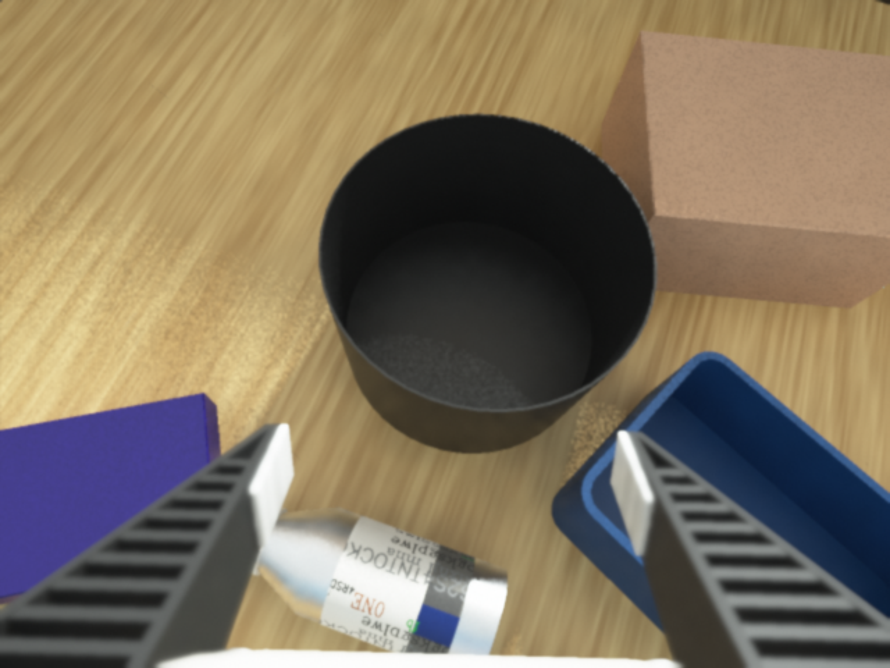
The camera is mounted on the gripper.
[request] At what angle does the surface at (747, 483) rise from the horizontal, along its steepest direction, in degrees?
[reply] 0
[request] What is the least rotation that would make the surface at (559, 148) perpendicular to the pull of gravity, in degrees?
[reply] 88
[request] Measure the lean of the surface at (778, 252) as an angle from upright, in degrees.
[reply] 0
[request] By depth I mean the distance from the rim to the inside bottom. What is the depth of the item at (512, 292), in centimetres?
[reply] 8.5
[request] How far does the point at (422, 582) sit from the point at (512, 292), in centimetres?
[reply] 16.4
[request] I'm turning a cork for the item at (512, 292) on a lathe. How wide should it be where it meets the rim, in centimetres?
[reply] 14.1
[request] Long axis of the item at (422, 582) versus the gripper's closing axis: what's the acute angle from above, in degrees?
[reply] 18
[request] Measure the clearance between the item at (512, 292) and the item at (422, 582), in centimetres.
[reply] 4.4
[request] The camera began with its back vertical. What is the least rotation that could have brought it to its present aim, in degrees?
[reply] 67
